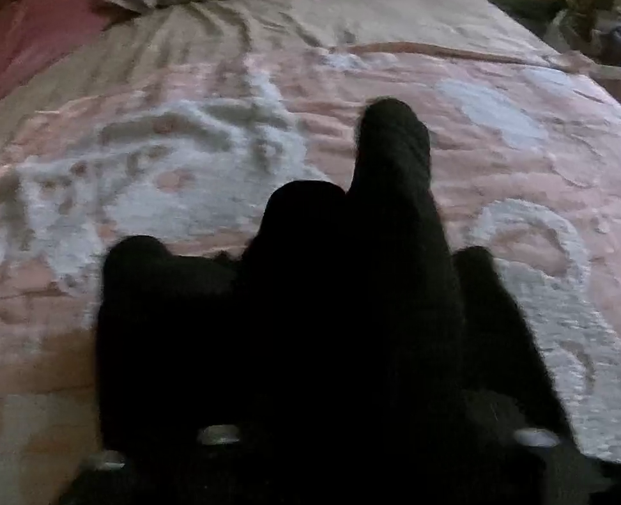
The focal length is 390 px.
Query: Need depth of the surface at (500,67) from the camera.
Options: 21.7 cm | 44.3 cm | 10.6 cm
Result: 44.3 cm
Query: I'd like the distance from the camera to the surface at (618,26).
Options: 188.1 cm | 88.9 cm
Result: 88.9 cm
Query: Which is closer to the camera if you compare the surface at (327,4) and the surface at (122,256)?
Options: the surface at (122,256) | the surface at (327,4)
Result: the surface at (122,256)
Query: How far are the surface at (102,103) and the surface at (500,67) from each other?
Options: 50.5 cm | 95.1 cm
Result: 50.5 cm
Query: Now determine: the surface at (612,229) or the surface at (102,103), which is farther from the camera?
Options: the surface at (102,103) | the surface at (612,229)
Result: the surface at (102,103)
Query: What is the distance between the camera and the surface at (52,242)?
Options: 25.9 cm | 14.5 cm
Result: 25.9 cm
